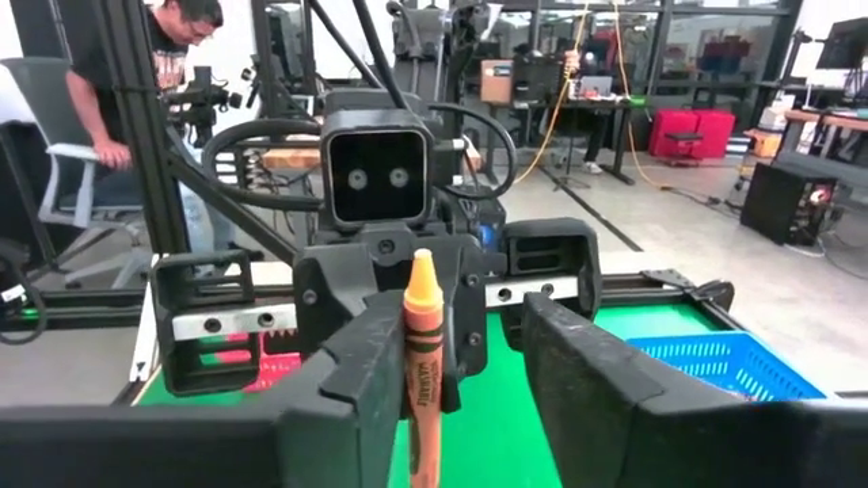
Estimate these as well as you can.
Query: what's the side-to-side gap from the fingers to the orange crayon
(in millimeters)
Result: 12 to the left
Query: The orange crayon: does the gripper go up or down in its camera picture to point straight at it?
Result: up
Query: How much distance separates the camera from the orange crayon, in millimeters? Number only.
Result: 93
